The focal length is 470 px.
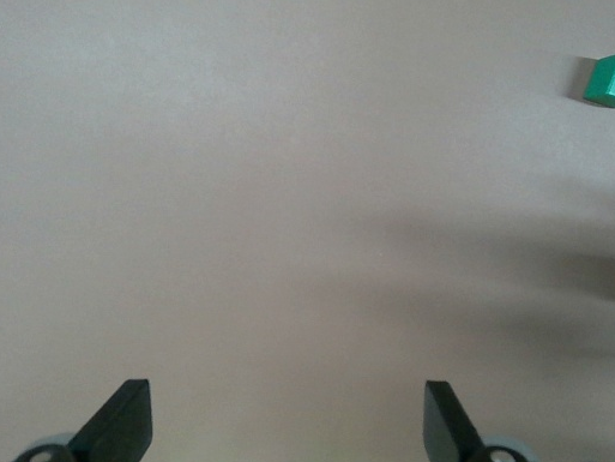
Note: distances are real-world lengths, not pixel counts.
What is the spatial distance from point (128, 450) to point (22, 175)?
1.983ft

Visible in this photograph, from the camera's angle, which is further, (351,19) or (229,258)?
(229,258)

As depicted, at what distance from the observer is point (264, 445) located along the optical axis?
0.70 m

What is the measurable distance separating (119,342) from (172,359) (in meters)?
0.08

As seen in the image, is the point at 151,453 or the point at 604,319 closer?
the point at 604,319

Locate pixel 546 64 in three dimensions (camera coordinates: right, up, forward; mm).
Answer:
(304, 212, 582)

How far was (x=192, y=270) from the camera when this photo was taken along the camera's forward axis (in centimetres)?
64.5

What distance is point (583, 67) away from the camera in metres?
0.58

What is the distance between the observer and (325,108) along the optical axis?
59.9cm

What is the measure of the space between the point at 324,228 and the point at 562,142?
335 mm

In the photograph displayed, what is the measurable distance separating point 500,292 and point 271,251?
325mm

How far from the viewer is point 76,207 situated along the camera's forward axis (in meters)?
0.63

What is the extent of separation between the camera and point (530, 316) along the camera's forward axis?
650mm

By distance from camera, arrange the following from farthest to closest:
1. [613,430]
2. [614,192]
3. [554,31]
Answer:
[613,430] > [614,192] > [554,31]

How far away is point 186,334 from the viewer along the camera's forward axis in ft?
2.18

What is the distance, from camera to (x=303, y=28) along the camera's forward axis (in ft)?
1.90

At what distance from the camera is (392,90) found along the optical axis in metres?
0.59

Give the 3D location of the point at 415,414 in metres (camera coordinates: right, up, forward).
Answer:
(0.161, -0.273, 0.683)

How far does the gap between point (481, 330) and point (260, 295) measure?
318mm

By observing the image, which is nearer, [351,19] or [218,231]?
[351,19]

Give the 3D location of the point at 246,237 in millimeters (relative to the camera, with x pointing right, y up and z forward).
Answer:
(-83, -8, 634)

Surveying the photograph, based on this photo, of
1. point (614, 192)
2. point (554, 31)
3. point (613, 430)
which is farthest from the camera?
point (613, 430)

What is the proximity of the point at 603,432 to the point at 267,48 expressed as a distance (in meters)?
0.74
